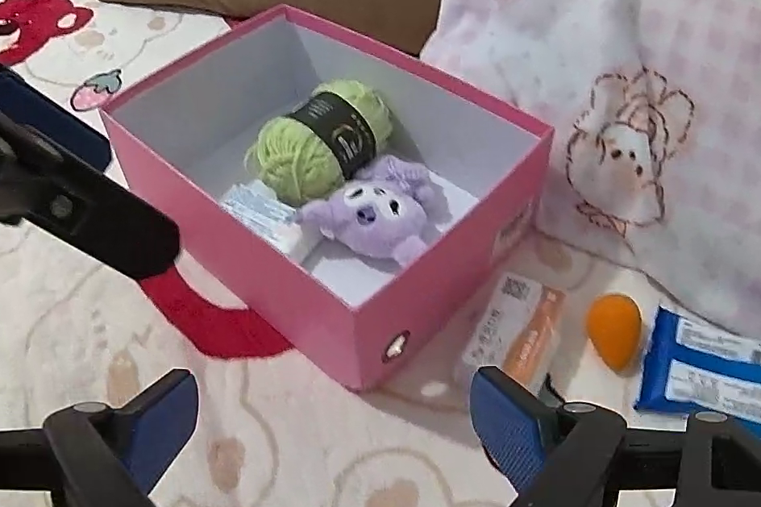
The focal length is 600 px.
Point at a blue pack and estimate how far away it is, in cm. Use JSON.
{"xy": [714, 380], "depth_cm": 34.9}
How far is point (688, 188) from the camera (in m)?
0.387
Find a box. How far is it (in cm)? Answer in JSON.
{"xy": [448, 299], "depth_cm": 40.5}
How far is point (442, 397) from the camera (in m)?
0.390
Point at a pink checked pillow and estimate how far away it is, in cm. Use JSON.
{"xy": [738, 49], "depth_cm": 34.6}
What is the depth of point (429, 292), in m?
0.368
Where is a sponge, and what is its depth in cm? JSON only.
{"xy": [615, 323], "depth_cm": 38.0}
